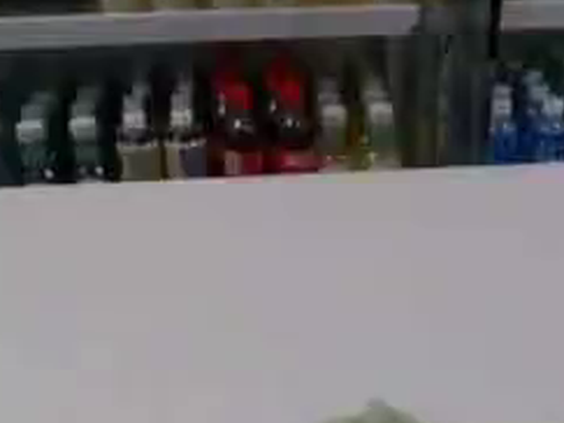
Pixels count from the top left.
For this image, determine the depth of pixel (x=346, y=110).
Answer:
Roughly 118.9cm
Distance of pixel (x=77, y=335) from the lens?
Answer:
Roughly 29.6cm
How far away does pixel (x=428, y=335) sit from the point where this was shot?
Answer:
Roughly 28.8cm
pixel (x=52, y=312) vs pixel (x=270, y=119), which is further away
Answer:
Pixel (x=270, y=119)
